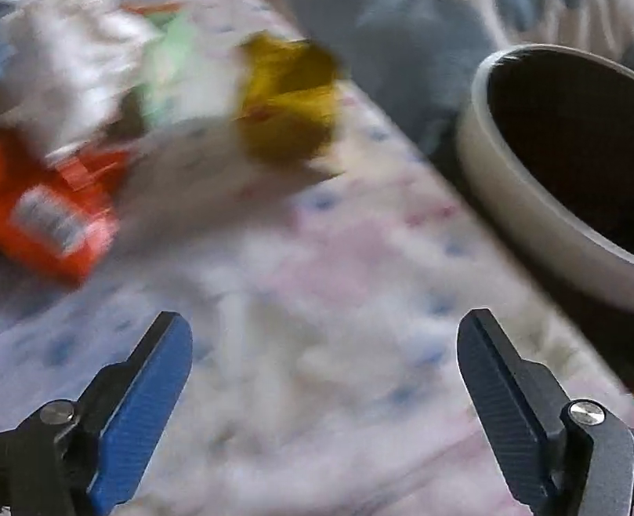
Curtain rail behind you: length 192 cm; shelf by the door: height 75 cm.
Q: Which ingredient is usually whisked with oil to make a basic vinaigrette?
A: Vinegar
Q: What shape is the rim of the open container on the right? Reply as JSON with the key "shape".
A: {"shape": "round"}
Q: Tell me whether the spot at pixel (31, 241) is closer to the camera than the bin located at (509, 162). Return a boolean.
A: True
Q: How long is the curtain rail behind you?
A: 192 cm
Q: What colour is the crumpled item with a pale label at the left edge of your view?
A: It is orange-red.
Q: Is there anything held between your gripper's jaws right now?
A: No, your question finds my jaws open and holding nothing.
